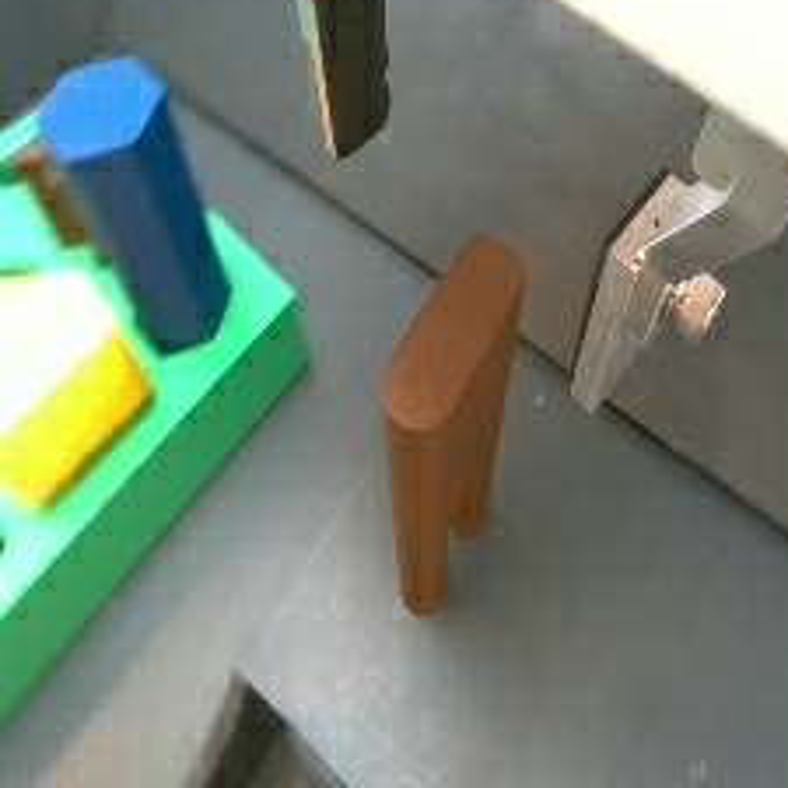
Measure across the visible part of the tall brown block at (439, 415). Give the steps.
True span: about 15.0 cm
Edge pixels: (407, 606), (469, 240)
Span in pixels = sqrt((469 - 407)^2 + (606 - 240)^2) = 371 px
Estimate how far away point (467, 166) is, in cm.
35.4
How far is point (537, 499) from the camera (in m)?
0.31
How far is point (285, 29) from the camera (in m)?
0.40
